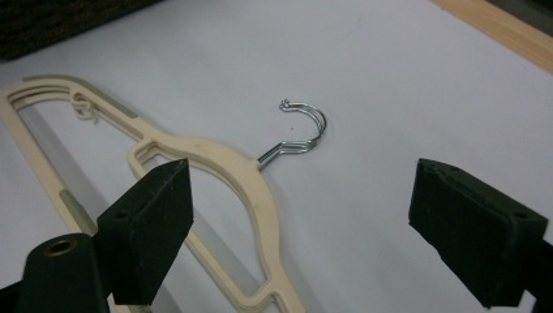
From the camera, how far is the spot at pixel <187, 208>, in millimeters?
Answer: 93mm or so.
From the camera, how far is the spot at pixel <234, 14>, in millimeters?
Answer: 328mm or so.
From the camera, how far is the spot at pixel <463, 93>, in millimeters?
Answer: 280mm or so.
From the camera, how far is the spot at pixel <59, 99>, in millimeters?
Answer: 265mm or so.
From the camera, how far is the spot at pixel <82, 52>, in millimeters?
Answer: 294mm or so.
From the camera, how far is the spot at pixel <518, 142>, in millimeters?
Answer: 254mm or so.
